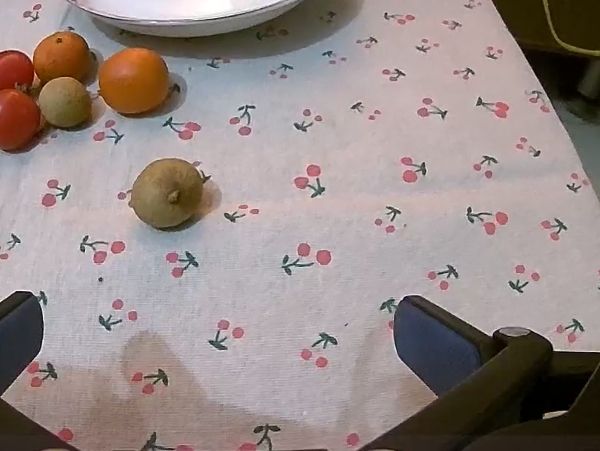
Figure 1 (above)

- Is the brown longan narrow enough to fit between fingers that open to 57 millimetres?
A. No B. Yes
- B. Yes
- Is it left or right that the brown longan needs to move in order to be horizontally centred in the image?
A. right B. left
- A. right
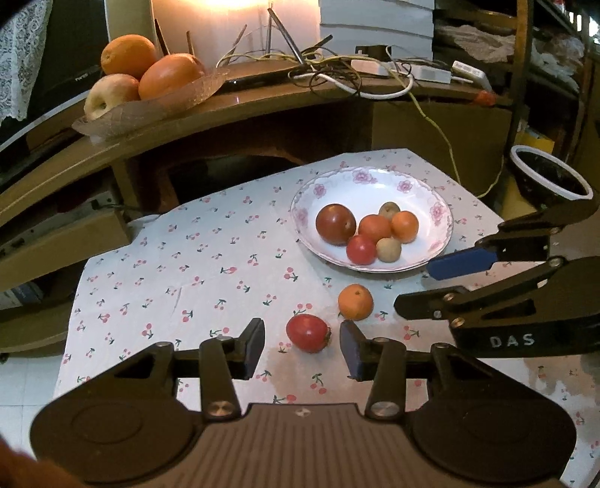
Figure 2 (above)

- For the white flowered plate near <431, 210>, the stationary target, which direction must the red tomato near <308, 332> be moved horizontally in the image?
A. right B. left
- A. right
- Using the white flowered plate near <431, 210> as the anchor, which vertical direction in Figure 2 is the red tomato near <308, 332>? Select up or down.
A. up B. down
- B. down
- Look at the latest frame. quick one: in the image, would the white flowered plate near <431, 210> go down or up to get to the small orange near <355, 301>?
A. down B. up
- A. down
